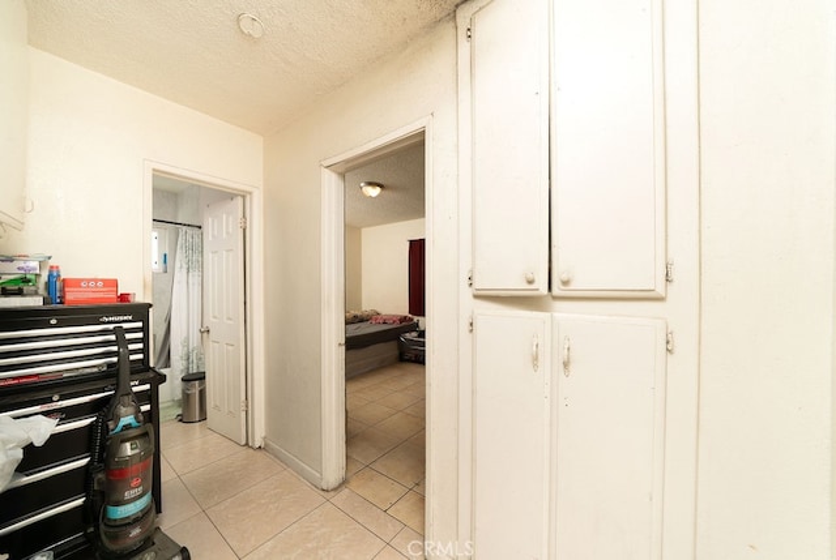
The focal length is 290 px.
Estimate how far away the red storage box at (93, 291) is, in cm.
150.1
